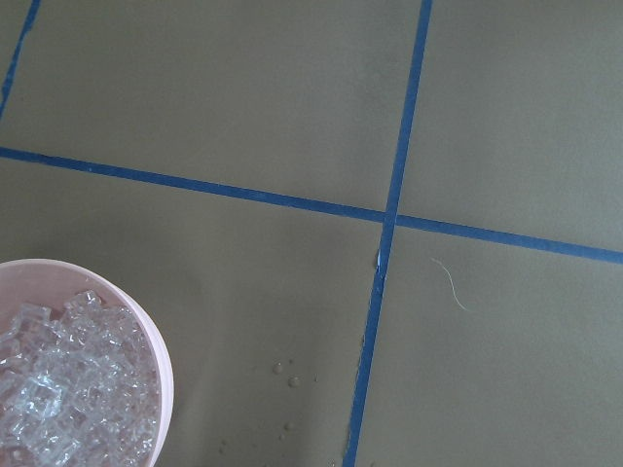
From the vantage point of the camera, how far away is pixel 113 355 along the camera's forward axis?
36.4 centimetres

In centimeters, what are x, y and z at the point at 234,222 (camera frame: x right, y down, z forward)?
(-7.3, -0.9, 41.7)

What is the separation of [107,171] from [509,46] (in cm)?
40.6

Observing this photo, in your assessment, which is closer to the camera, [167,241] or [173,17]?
[167,241]

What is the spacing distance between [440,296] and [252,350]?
0.17m

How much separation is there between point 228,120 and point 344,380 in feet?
0.87

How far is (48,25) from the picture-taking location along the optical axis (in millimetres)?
467

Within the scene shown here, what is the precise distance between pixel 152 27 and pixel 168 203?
188 mm

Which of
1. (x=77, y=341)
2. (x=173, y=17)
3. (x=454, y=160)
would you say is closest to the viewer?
(x=77, y=341)

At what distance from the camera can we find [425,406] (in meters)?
0.38

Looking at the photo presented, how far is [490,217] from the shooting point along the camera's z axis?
404 mm

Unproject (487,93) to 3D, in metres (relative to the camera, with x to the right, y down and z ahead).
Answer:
(0.165, -0.131, 0.425)

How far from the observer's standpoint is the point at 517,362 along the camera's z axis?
38.0 centimetres

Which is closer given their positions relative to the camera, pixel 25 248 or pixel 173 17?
pixel 25 248

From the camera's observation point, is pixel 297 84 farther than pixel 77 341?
Yes

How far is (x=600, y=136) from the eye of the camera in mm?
411

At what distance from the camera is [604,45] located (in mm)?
427

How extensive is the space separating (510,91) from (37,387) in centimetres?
47.2

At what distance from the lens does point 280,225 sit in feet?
1.36

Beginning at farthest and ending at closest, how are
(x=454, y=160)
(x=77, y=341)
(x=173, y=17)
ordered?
(x=173, y=17)
(x=454, y=160)
(x=77, y=341)

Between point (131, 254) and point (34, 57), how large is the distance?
23.7cm

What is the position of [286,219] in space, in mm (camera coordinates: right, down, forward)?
(-24, -12, 415)

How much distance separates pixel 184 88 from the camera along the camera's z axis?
17.52 inches
